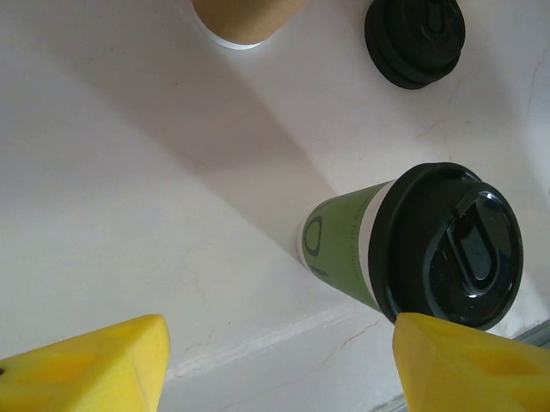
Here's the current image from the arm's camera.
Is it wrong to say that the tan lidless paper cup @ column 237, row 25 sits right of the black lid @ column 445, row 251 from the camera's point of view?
Yes

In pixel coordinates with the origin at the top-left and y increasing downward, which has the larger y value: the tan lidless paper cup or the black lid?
The black lid

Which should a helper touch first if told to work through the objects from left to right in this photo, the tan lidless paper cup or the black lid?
The tan lidless paper cup

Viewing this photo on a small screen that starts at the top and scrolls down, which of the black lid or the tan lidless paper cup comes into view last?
The black lid

